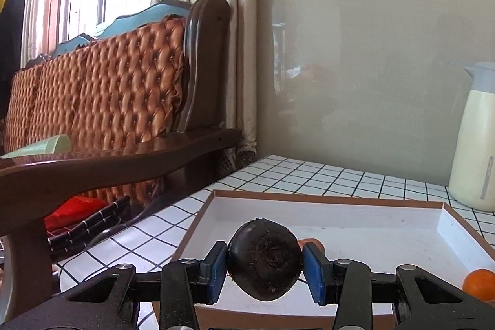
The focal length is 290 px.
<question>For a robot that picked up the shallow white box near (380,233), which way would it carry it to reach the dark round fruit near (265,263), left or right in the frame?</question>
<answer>left</answer>
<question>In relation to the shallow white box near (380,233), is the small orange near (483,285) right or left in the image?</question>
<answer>right</answer>
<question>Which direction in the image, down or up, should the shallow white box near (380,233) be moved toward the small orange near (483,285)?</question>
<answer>down</answer>
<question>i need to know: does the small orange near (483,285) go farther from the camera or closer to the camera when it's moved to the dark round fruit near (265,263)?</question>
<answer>closer</answer>
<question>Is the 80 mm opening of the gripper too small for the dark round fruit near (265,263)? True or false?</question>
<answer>false</answer>
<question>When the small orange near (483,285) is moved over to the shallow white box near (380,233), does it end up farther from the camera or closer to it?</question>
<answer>farther</answer>
